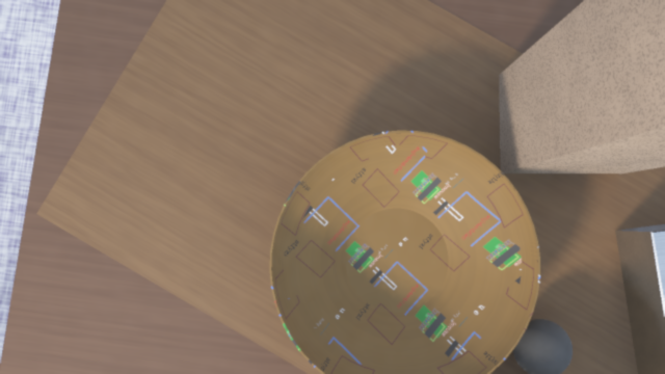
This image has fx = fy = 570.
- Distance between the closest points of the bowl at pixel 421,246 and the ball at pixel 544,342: 1.9 centimeters
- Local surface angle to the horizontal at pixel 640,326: 90 degrees
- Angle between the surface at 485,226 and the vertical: 51 degrees
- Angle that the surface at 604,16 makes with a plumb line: 0 degrees
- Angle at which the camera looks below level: 87 degrees
